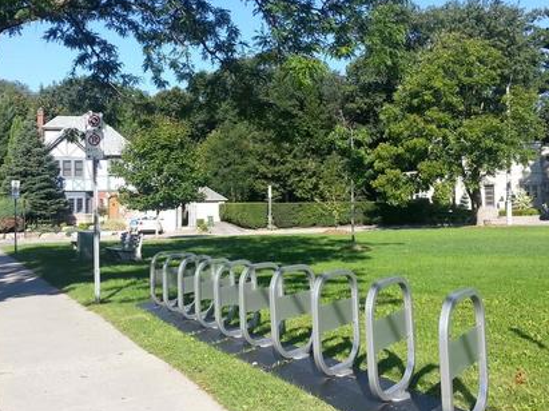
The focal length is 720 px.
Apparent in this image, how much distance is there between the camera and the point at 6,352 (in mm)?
7914

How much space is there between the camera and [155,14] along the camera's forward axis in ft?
45.4

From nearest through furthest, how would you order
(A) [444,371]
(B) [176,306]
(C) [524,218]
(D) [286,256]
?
(A) [444,371], (B) [176,306], (D) [286,256], (C) [524,218]

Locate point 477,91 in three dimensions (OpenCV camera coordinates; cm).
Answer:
(1248, -702, 4364)

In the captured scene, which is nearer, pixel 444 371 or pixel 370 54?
pixel 444 371

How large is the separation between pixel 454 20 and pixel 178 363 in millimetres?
50241

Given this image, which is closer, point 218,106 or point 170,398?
point 170,398

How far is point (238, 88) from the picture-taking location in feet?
45.8

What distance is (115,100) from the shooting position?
15528 millimetres

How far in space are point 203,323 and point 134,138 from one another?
34907 millimetres

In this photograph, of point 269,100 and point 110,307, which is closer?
point 110,307

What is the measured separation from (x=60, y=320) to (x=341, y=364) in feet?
16.8

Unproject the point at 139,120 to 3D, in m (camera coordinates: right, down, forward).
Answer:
(-2.98, -1.88, 15.85)

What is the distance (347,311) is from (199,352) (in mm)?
1727

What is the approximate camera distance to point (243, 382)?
6.09 metres

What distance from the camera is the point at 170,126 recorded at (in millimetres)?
43013

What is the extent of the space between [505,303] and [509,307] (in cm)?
35

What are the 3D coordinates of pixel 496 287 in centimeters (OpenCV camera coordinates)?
(369, 137, 1187)

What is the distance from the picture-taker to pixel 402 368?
6.44 meters

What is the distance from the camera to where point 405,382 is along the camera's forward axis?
553cm

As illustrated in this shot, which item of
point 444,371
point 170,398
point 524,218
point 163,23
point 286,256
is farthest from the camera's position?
point 524,218

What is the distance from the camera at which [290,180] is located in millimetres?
53151

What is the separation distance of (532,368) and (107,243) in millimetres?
24702
